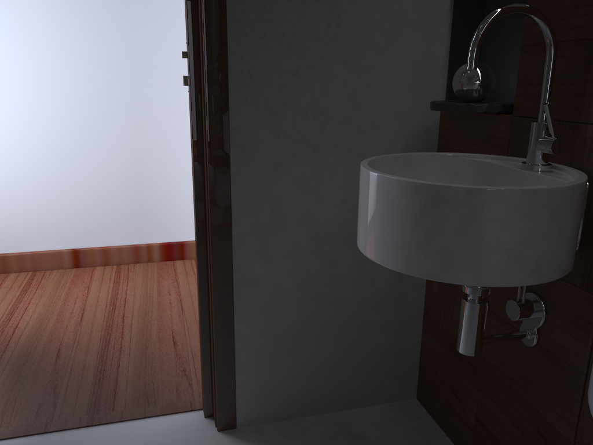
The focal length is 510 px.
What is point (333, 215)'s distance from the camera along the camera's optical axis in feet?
4.82

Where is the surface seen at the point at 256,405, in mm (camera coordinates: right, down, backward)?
(-123, 557, -1565)

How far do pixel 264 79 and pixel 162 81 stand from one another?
1601 millimetres

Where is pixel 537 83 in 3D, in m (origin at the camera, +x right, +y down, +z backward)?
(0.51, -0.30, -1.09)

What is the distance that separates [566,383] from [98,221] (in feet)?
8.04

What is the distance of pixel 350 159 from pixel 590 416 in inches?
32.4

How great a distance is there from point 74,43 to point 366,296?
2017 millimetres

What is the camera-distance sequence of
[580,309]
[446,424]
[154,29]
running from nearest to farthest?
[580,309] < [446,424] < [154,29]

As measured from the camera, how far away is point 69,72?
8.56ft

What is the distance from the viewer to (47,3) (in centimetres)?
251

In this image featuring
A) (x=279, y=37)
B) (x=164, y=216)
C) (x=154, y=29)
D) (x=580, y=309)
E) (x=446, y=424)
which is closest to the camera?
(x=580, y=309)

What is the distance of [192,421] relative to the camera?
1.60 metres

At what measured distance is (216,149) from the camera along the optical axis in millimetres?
1329

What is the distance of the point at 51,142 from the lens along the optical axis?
2.67 m

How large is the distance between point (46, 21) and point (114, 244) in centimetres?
119

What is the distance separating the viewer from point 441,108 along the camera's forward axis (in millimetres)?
1268

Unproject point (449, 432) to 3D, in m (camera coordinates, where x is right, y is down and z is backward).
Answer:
(0.46, 0.62, -1.53)

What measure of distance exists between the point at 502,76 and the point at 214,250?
2.97ft

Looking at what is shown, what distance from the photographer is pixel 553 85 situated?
3.44 feet

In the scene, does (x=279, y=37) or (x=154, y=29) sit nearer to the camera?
(x=279, y=37)

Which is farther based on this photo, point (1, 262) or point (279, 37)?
point (1, 262)

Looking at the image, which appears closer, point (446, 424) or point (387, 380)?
point (446, 424)

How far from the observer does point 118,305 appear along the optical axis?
239 centimetres
